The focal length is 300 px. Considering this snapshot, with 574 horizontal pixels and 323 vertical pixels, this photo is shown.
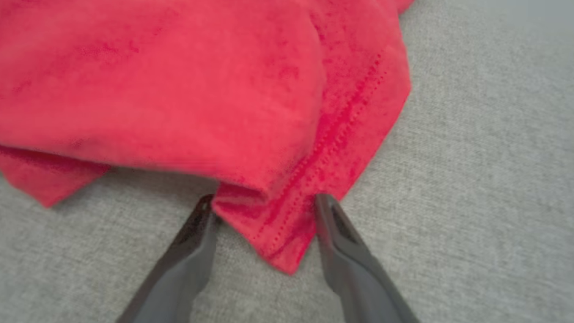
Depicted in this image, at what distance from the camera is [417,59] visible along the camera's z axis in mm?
170

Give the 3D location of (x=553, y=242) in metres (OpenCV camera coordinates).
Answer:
(0.100, 0.030, 0.119)

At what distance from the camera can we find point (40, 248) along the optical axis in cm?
8.6

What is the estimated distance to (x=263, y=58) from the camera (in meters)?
0.107

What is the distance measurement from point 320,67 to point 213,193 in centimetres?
5.8

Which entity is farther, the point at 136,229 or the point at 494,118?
the point at 494,118

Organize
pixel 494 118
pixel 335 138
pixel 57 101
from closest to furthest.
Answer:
pixel 57 101, pixel 335 138, pixel 494 118

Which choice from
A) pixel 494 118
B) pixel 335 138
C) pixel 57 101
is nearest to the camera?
pixel 57 101

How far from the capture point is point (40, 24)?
9.5 cm

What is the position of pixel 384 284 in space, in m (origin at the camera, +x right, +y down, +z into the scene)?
(0.023, 0.029, 0.072)

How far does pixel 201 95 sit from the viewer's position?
9.5cm

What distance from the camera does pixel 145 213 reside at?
0.322 feet

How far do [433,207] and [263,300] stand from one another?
0.237ft

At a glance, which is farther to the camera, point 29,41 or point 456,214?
point 456,214

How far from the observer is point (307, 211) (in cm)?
10.4

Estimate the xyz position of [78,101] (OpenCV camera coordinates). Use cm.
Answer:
(-6.5, -1.9, 8.8)

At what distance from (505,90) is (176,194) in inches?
6.81

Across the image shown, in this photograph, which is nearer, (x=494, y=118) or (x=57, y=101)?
(x=57, y=101)

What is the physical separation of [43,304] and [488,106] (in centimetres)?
20.1

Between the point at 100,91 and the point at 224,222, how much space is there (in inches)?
2.30

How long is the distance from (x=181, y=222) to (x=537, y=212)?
13.7 cm

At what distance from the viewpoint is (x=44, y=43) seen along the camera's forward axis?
0.089 metres

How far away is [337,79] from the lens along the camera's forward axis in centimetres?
12.0
